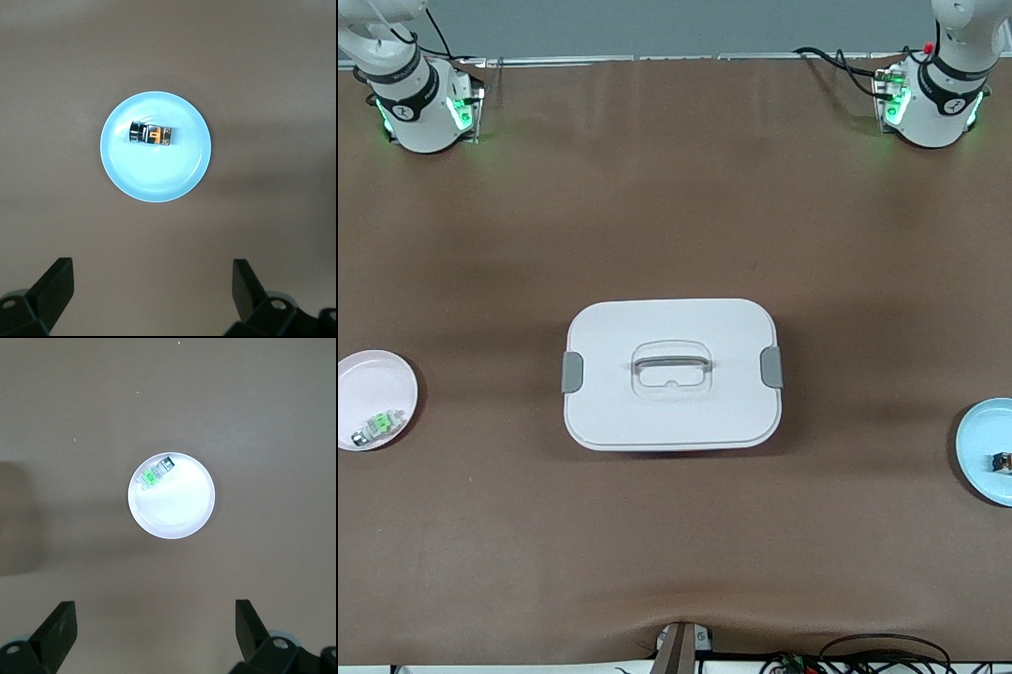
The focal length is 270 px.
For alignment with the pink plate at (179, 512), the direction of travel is right.
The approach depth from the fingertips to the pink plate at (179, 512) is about 43 centimetres.
